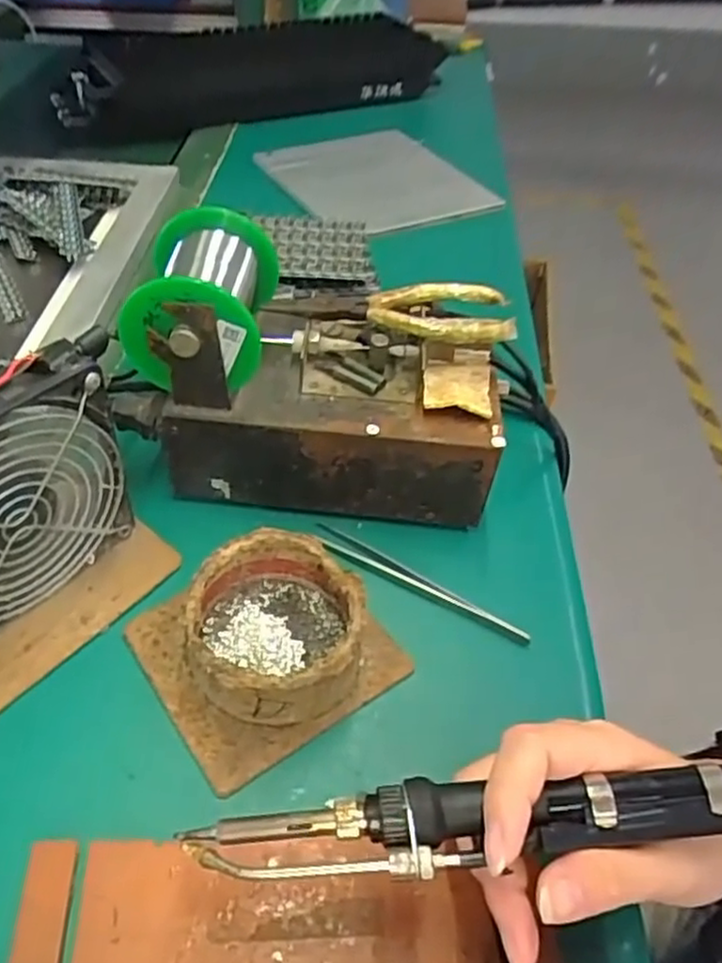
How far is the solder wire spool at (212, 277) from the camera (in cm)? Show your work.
Opposite edges: (229, 210), (230, 393)
Physical size across the line of sight ≈ 9.7 cm
Size in the image = √((230 − 229)² + (393 − 210)²) = 183 px
Focal length ≈ 700 px
Depth = focal length × physical size / size in the image = 700 × 9.7 / 183 = 37.1 cm
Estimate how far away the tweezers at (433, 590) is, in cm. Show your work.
Opposite edges: (319, 536), (530, 642)
Physical size across the line of sight ≈ 12.6 cm
Size in the image = √((530 − 319)² + (642 − 536)²) = 236 px
Depth = focal length × physical size / size in the image = 700 × 12.6 / 236 = 37.4 cm
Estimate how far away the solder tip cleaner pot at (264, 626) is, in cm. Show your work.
Opposite edges: (275, 528), (275, 726)
Physical size across the line of sight ≈ 9.4 cm
Size in the image = 726 − 528 = 198 px
Depth = focal length × physical size / size in the image = 700 × 9.4 / 198 = 33.2 cm
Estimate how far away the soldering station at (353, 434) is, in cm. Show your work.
Opposite edges: (163, 406), (501, 457)
Physical size across the line of sight ≈ 19.1 cm
Size in the image = √((501 − 163)² + (457 − 406)²) = 342 px
Depth = focal length × physical size / size in the image = 700 × 19.1 / 342 = 39.1 cm
